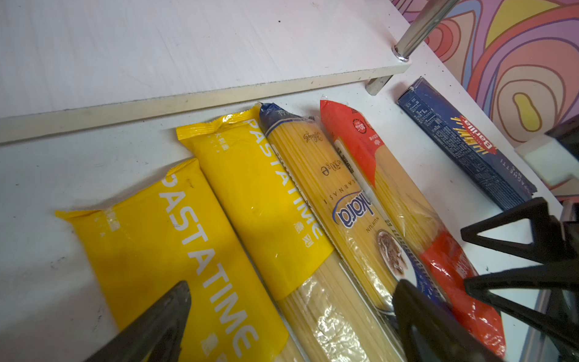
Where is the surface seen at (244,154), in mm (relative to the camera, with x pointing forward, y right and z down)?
(184, -40, -22)

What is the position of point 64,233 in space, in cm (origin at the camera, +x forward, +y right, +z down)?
(14.2, -15.4, 3.3)

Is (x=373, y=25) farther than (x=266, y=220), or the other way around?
(x=373, y=25)

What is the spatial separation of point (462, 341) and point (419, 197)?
0.677 ft

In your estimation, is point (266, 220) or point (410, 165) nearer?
point (266, 220)

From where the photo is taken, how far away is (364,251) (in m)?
0.179

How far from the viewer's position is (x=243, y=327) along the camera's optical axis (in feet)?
0.446

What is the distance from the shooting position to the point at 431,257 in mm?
207

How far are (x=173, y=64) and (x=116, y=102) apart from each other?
0.048 m

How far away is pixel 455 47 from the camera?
556 millimetres

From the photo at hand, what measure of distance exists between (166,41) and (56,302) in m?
0.178

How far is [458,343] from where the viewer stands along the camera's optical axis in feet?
0.201

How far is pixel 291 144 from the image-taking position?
0.650 feet

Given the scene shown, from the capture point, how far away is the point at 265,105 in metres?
0.202

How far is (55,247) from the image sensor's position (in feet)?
0.452

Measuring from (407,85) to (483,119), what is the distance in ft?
0.789

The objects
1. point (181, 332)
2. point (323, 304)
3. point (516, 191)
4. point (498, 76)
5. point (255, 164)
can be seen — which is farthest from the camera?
point (498, 76)
